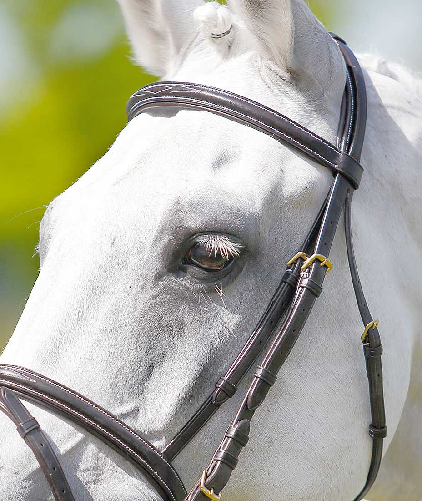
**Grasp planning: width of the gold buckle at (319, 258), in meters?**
0.025 meters

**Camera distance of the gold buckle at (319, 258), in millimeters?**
734 millimeters

